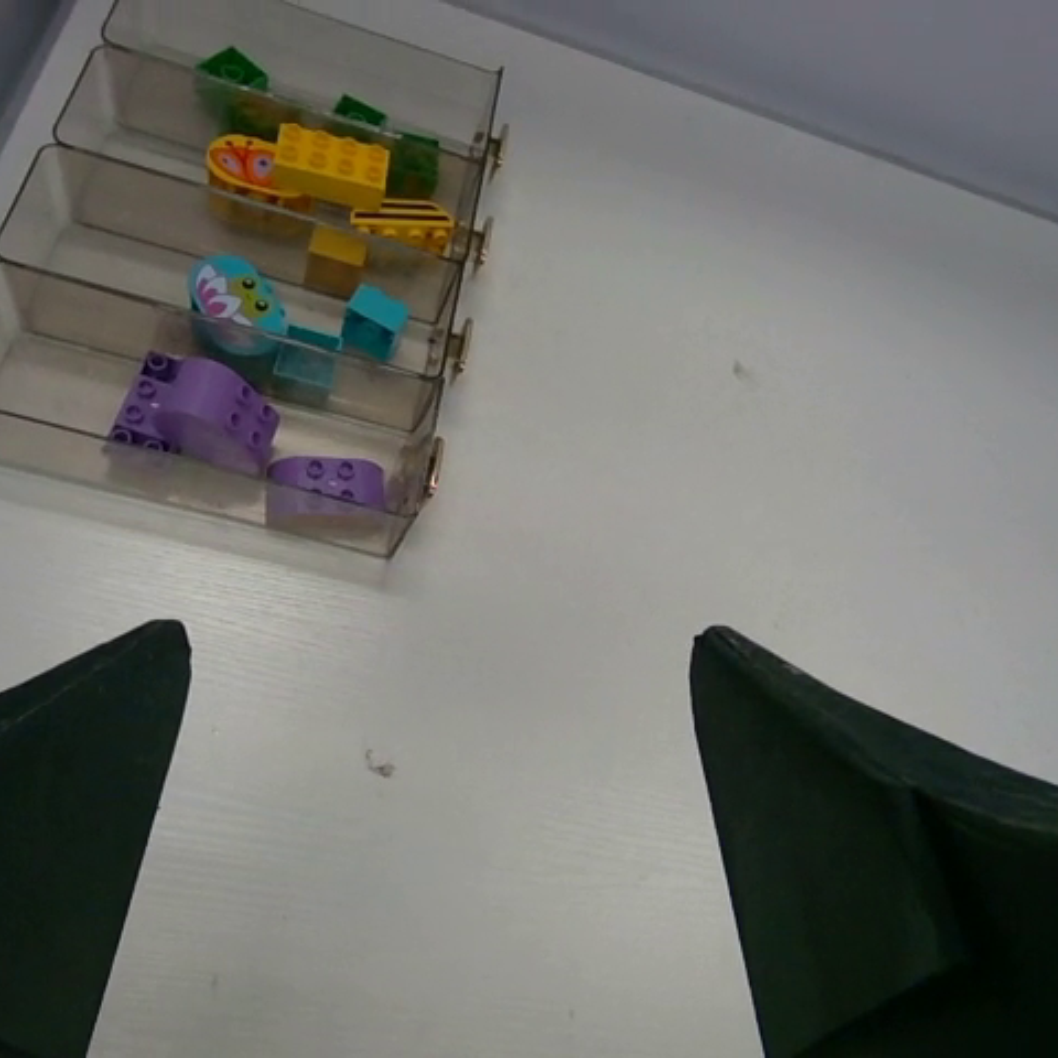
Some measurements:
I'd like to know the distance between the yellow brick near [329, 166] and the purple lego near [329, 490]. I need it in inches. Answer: Roughly 7.5 in.
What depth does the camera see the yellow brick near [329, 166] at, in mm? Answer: The depth is 485 mm.
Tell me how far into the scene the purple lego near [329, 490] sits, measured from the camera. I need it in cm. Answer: Around 44.5 cm.
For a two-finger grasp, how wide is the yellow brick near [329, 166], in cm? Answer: Approximately 3.7 cm.
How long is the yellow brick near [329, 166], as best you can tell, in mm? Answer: Roughly 62 mm at its longest.
